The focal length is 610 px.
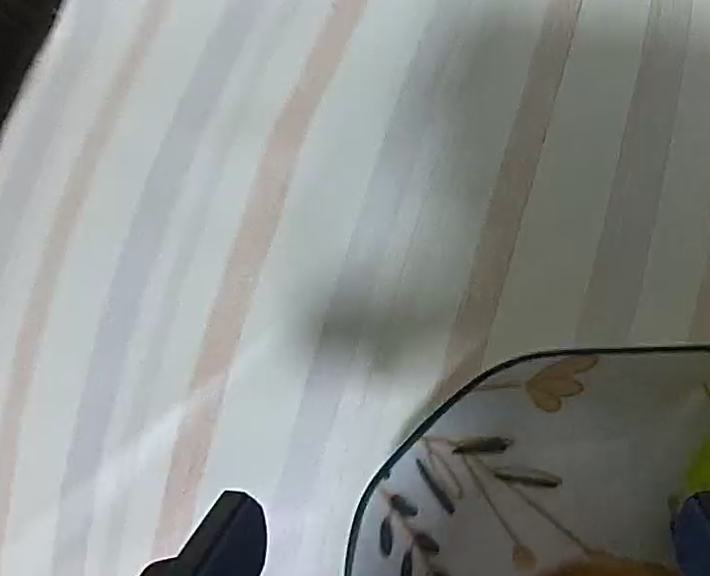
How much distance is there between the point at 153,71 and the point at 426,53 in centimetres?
11.3

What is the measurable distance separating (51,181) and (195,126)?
0.230 ft

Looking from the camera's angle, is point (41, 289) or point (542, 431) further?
point (41, 289)

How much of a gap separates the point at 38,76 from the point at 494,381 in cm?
24.2

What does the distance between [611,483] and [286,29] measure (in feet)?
0.676

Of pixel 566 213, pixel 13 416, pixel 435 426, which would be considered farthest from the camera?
pixel 13 416

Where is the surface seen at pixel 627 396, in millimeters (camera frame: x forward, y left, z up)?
(167, -81, -32)

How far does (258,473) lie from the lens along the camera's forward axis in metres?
0.200

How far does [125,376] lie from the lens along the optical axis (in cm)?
21.4

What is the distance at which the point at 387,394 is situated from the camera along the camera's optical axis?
0.198m

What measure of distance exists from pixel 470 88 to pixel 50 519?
0.232 meters

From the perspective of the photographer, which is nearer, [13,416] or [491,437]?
[491,437]

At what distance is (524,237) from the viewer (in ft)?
0.654

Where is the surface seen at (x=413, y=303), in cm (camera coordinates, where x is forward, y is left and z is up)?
(20.1, -1.9, -0.5)

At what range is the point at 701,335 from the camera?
0.183m

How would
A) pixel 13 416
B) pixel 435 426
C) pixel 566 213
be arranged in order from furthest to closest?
pixel 13 416
pixel 566 213
pixel 435 426

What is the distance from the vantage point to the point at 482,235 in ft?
0.661

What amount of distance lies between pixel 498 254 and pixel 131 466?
152 mm

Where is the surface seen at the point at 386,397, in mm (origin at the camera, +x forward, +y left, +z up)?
(197, -10, -36)

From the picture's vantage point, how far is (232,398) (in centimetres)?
20.6

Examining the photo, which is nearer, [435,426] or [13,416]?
[435,426]

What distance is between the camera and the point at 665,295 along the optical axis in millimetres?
188

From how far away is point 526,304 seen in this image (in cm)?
19.5
